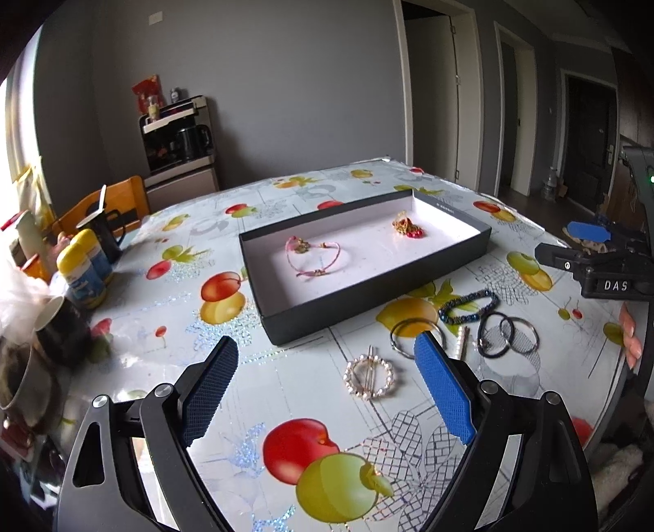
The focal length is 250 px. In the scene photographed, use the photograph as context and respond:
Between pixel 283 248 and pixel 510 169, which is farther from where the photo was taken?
pixel 510 169

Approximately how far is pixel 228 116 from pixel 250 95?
17.6 centimetres

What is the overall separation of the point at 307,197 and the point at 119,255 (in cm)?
45.4

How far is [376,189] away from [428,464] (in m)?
0.506

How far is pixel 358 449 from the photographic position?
139 mm

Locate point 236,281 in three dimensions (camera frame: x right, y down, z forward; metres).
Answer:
(-0.116, 0.013, 0.308)

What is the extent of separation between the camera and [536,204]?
7.080 ft

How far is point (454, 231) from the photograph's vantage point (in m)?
0.339

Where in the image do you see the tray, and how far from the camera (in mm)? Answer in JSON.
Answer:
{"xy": [368, 290], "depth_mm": 228}

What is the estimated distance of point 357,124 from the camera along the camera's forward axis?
4.670 feet

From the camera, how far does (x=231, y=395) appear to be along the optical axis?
18.0cm

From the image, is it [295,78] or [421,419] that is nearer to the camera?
[421,419]

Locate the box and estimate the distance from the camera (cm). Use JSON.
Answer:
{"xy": [446, 211], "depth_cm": 34.2}

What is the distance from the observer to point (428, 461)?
12.2 centimetres

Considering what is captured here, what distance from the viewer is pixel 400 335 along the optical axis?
216mm

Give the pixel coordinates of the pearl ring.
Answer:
[369,377]

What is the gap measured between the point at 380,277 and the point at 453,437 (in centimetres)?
15.0

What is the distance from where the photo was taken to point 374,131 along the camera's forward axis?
4.880 feet

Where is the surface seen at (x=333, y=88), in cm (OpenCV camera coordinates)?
(3.7, -111.3, 124.5)

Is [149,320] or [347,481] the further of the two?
[149,320]
